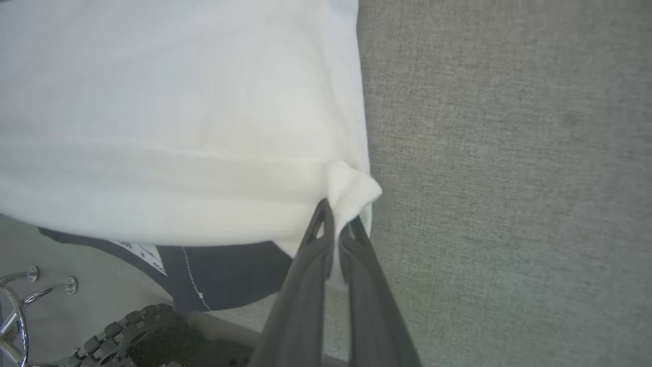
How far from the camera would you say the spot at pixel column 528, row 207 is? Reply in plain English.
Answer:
Looks like 11.2 centimeters.
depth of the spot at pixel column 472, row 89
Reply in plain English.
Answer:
Depth: 11.9 centimeters.
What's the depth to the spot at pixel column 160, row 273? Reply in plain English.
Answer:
Roughly 17.2 centimeters.
